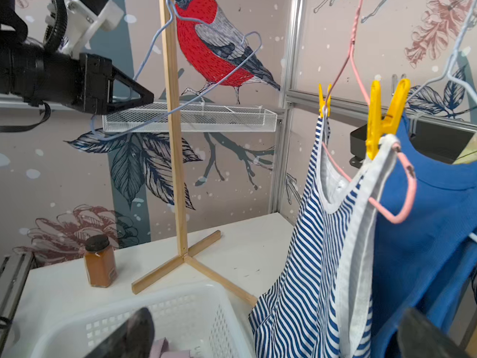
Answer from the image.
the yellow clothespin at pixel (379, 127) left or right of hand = right
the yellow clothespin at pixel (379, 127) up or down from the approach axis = up
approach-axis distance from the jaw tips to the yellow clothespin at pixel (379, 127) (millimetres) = 117
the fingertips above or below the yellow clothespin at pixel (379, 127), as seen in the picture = below
